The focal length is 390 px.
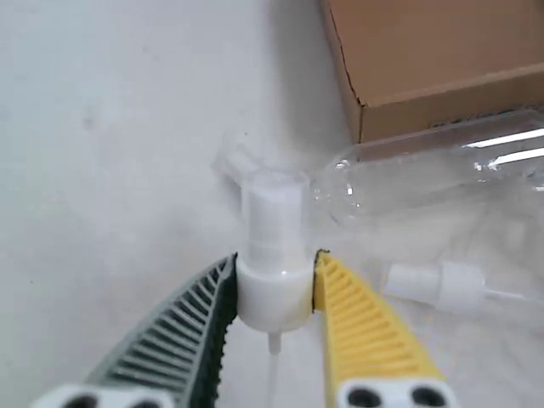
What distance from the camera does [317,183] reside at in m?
0.204

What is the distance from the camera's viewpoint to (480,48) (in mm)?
210

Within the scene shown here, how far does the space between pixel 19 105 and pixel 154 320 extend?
0.228 metres

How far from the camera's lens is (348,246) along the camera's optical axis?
0.627 feet

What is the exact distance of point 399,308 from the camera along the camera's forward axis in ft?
0.580

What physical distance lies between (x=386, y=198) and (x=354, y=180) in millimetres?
18

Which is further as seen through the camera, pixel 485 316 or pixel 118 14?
pixel 118 14

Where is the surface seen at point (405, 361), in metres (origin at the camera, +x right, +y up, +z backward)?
(0.031, -0.035, -0.085)

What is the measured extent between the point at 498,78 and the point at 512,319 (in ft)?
0.337

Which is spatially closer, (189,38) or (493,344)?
(493,344)

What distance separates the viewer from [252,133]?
22.6 centimetres

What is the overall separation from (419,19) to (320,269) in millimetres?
172

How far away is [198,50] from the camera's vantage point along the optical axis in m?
0.250

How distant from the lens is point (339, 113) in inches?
8.73

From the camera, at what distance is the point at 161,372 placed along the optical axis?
0.266 feet

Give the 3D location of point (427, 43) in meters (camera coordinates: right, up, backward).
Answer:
(0.090, 0.087, -0.215)

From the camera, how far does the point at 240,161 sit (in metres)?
0.217

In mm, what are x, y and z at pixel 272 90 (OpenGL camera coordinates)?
(5, 66, -232)

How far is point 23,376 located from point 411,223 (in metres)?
0.214

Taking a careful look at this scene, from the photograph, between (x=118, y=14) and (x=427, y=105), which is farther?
(x=118, y=14)

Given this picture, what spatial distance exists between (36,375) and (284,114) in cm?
19.3
